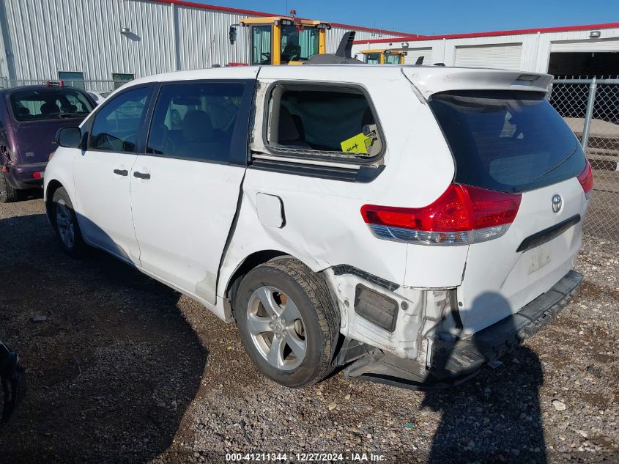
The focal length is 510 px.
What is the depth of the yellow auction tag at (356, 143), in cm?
294.3
